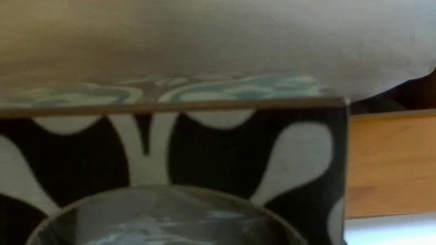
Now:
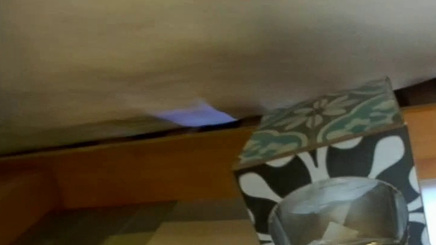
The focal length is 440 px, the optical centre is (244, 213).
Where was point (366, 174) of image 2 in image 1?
[246, 193]
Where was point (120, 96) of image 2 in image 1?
out of view
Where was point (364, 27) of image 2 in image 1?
[283, 23]
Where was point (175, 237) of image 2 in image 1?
out of view
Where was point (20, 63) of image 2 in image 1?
out of view
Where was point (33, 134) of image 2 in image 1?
out of view
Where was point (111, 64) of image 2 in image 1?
out of view
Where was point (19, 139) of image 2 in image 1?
out of view
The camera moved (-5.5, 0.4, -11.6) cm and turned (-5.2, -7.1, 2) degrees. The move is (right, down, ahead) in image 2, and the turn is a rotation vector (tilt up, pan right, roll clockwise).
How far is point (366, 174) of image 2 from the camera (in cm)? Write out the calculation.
Match in image 1: (246, 193)
Lens distortion: small
With the camera's turn undone = (246, 193) rotated by (5.2, 7.1, -2) degrees = (300, 151)
Parallax in x = 300 − 366 = -66 px
Pixels from centre = 300 − 244 = 56 px
Depth = (focal length × move right − pixels from centre × move ahead) / parallax = (440 × (-5.5) − 56 × (-11.6)) / (-66) = (-2420 − (-649.6)) / (-66) = -1770.4 / (-66) = 26.8 cm
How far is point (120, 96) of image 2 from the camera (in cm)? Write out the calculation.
Match in image 1: out of view, so can't triangulate
Estimated depth ≈ 53.3 cm
